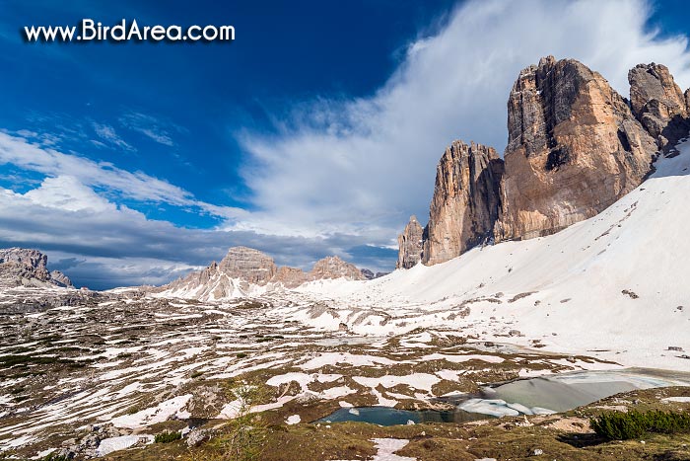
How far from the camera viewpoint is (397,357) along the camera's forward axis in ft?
192

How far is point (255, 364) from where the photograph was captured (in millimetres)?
59469

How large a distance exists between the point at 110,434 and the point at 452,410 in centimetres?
3389

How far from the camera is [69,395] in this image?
5791 cm

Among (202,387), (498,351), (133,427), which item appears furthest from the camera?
(498,351)

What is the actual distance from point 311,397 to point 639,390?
1428 inches

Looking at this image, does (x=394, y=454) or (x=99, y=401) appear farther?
(x=99, y=401)

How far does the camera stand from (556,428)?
2384cm

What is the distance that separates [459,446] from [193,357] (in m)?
70.9

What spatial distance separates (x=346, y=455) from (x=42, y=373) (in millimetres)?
92818

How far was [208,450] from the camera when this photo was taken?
22125mm

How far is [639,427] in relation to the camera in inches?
776

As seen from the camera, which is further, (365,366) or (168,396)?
(365,366)

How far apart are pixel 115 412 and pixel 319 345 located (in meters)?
45.2

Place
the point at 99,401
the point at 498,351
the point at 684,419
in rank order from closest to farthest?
the point at 684,419 → the point at 99,401 → the point at 498,351

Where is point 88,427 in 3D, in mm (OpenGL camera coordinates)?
(-26131, -20062, -33562)

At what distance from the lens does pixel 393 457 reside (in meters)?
20.7

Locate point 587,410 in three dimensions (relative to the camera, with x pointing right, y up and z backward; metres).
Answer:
(21.02, -15.52, -28.53)

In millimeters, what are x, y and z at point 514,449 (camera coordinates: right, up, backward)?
(10027, -12980, -19562)

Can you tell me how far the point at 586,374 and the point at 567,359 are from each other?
991 cm

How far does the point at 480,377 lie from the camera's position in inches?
1810

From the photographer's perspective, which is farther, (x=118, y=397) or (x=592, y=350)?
(x=592, y=350)

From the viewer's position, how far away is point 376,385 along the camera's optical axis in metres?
43.2
